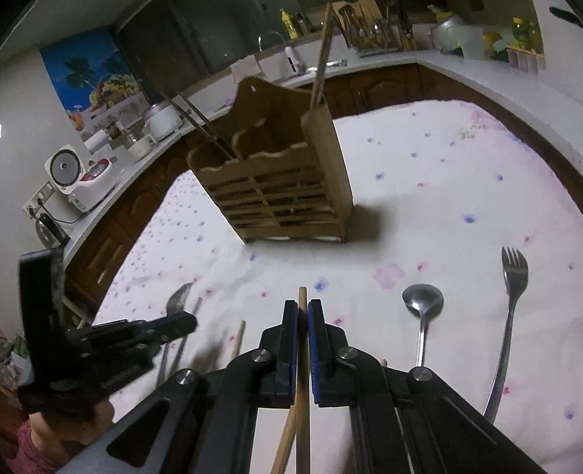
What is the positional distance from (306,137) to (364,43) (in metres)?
1.46

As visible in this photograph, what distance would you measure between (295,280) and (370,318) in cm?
8.6

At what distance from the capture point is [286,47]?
1220 mm

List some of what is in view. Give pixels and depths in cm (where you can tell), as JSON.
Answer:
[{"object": "wooden holder", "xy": [278, 183], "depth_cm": 22.5}, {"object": "wooden chopstick", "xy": [302, 301]}]

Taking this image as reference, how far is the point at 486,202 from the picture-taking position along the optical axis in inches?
8.12

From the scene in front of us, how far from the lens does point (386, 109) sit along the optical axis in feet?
1.46

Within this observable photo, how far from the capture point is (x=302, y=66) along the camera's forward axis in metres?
1.31

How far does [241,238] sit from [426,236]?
22.5 cm

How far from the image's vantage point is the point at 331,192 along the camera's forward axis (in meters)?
0.22

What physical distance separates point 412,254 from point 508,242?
0.11 metres

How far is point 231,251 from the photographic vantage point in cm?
31.6

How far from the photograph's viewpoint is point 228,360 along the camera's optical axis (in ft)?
0.67

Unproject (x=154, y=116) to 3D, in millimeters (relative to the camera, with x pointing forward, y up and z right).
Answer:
(1408, 882, -1005)

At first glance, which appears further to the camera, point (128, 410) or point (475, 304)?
point (128, 410)

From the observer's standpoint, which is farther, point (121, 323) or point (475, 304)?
point (121, 323)

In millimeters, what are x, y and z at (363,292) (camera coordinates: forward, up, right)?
(205, -49, 63)

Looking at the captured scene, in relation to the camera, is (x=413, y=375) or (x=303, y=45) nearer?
(x=413, y=375)

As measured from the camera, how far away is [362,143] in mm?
395
